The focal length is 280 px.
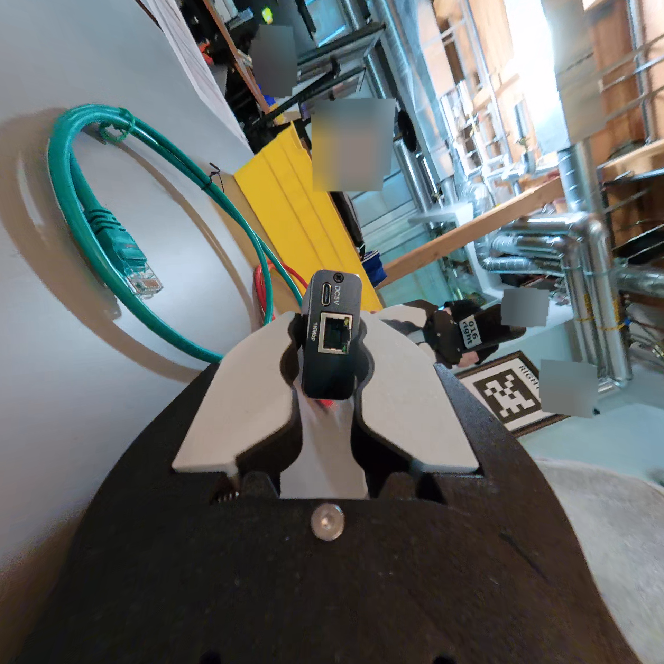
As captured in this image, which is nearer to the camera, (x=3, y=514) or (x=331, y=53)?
(x=3, y=514)

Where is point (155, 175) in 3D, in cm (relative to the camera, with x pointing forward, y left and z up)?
(19.2, 12.2, 10.8)

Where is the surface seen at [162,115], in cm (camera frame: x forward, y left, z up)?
(24.9, 15.2, 19.4)

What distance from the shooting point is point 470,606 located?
41mm

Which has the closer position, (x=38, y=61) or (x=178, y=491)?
(x=178, y=491)

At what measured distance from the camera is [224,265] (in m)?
0.23

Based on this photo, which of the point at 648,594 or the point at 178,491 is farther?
the point at 648,594

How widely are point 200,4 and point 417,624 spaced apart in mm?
3076

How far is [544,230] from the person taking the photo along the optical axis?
2.52m

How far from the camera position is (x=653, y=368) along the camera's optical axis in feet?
8.71

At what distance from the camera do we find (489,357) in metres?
3.04

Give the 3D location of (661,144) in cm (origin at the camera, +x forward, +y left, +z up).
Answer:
(216.8, -256.1, 146.0)

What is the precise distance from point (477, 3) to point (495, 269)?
3160 millimetres

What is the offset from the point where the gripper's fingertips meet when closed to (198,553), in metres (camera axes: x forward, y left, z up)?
(-0.098, 0.021, -0.046)

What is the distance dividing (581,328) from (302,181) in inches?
130.56

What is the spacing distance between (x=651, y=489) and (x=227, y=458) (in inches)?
18.50

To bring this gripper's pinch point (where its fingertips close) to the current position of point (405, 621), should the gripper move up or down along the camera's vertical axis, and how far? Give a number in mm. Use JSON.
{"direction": "down", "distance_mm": 50}

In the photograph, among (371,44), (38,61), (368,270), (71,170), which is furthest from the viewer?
(368,270)

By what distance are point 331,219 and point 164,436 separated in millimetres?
365

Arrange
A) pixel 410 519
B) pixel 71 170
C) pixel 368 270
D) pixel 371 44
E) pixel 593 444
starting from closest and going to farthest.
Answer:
pixel 410 519 → pixel 71 170 → pixel 371 44 → pixel 368 270 → pixel 593 444

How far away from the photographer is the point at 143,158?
0.19 metres

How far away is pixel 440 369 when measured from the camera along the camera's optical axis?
90 mm

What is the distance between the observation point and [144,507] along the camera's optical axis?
0.06 metres

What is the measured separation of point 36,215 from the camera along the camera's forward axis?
10.2 centimetres

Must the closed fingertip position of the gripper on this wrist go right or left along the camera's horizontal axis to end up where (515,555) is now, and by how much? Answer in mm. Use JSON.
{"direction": "right", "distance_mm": 32}

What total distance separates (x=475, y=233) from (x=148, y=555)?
10.783ft

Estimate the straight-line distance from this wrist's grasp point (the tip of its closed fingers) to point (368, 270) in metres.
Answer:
2.01
